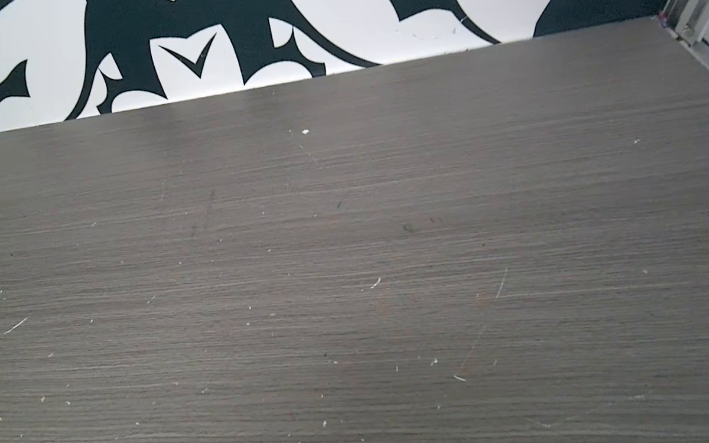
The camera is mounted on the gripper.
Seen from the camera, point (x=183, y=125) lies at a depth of 51 centimetres.
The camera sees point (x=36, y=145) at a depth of 52 centimetres.
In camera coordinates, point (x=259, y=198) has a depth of 41 centimetres.
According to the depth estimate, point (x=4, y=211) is 43 centimetres from the camera.
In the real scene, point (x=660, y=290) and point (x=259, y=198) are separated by 33 centimetres, point to point.
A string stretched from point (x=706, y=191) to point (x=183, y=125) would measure 53 centimetres.
